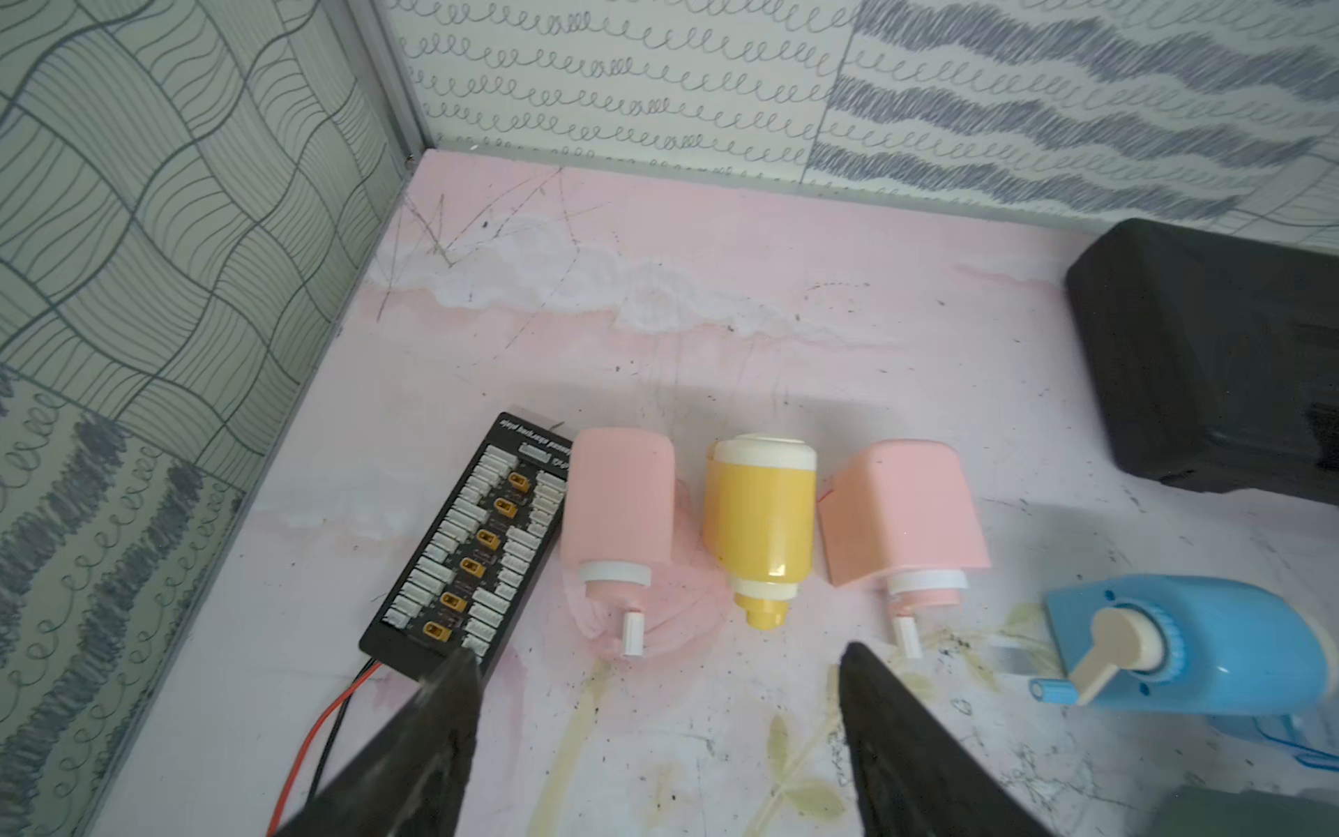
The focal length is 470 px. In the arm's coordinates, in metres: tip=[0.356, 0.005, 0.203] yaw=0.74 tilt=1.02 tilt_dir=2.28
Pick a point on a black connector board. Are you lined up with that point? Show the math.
Black connector board: at (470, 549)
Where the gripper would land if lowered straight down: (642, 697)
Offset right in the image: about -0.101 m
Offset up in the image: about 0.069 m
Image right, in the arm's axes = (cos(yaw), sin(yaw)) = (cos(0.74), sin(0.74)) = (0.738, 0.674)
Image up, in the arm's axes = (-sin(yaw), cos(yaw)) = (-0.674, 0.738)
Move = offset right * image right + offset up * image up = -0.101 * (0.738, 0.674) + 0.069 * (-0.674, 0.738) = (-0.121, -0.017) m
New position = tip + move = (0.356, 0.005) + (-0.121, -0.017) = (0.235, -0.012) m
Distance to move = sqrt((-0.121)^2 + (-0.017)^2) = 0.122 m
Lined up (within 0.02 m)? 0.122 >= 0.02, so no
